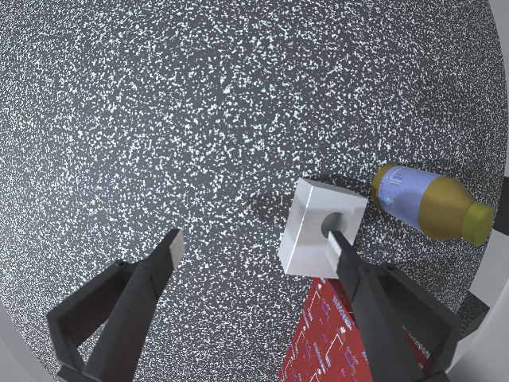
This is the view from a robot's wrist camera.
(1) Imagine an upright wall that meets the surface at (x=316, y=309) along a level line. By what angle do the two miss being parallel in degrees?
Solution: 0
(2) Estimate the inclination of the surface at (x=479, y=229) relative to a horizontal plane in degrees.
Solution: 1
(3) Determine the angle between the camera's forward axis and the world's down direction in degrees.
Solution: 14
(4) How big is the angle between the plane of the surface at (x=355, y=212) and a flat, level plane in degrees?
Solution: 0
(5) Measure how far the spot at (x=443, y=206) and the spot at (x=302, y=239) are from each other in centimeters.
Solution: 12.0
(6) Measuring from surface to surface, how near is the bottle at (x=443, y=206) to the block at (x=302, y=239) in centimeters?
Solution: 3.0
